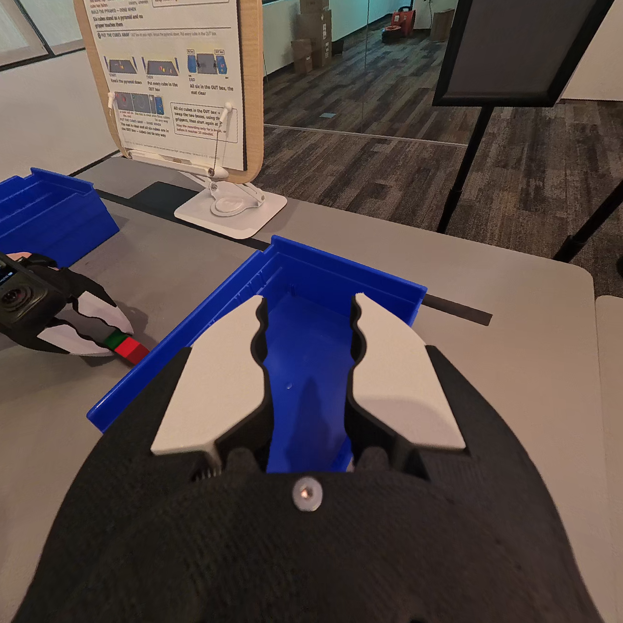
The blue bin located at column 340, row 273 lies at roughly 336 millimeters from the camera.
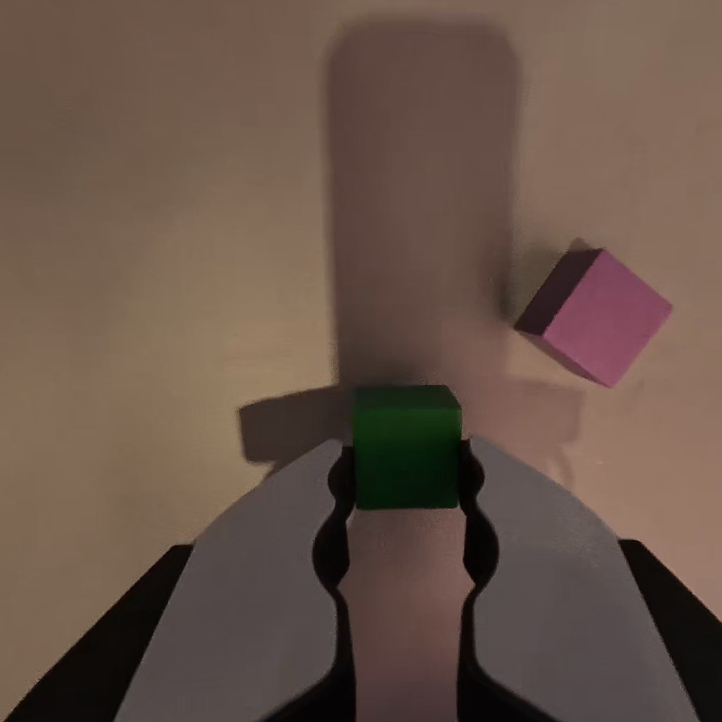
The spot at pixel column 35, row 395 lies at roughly 160 millimeters from the camera.
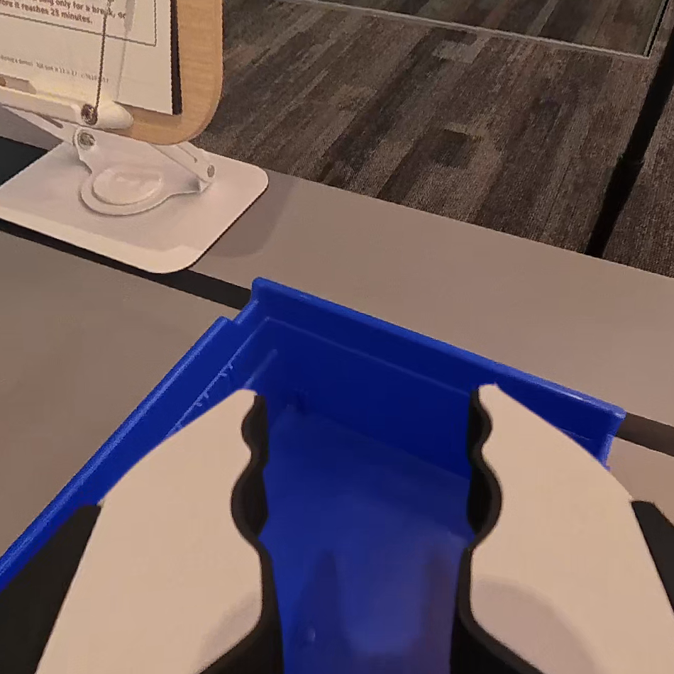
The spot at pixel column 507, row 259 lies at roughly 501 millimeters from the camera.
